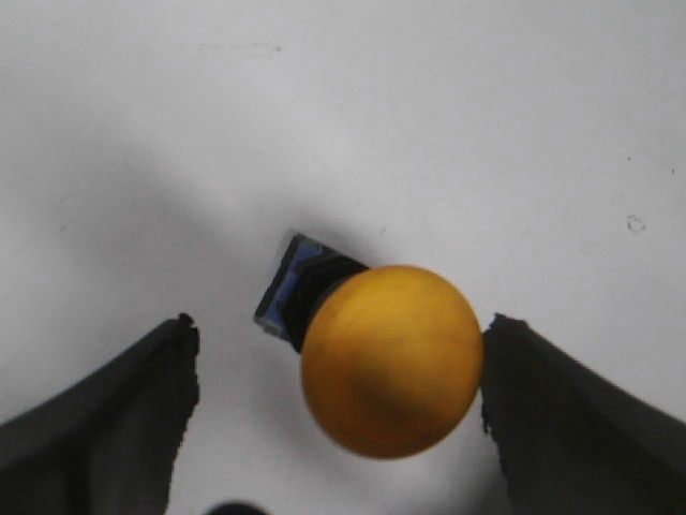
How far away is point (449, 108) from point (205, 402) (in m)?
0.128

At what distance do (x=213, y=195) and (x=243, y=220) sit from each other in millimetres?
12

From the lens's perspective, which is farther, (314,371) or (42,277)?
(42,277)

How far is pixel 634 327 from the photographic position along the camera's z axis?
21.4 cm

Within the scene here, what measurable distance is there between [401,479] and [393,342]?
110 millimetres

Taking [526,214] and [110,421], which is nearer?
[110,421]

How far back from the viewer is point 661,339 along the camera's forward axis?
0.218m

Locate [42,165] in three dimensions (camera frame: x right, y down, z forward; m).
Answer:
(-0.086, -0.019, 0.151)

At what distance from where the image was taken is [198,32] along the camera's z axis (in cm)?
16.0

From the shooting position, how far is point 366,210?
7.04 inches

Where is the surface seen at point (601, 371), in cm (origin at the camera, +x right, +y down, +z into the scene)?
(10.3, 5.5, 21.1)

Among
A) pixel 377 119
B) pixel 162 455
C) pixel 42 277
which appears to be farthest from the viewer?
pixel 377 119

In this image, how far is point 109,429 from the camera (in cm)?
7.9

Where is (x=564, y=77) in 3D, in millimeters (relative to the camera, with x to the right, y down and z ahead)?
(82, -58, 196)

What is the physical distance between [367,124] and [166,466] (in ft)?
0.386

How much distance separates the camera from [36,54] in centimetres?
14.9

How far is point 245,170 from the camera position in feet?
0.548

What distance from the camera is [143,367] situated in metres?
0.095

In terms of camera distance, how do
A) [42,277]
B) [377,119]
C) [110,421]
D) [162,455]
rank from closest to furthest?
[110,421]
[162,455]
[42,277]
[377,119]

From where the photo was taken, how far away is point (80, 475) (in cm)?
7.1

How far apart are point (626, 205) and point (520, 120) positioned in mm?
58

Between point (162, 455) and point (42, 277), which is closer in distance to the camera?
point (162, 455)

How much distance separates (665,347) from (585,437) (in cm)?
17.1
